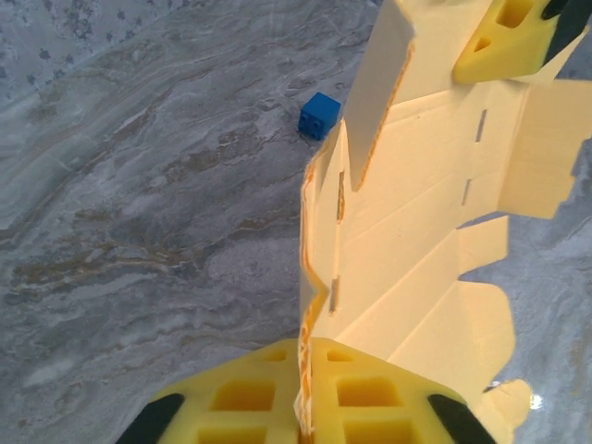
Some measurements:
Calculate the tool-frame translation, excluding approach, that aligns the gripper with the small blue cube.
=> 1.6 cm right; 0.7 cm up.
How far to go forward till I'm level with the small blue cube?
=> 34.8 cm.
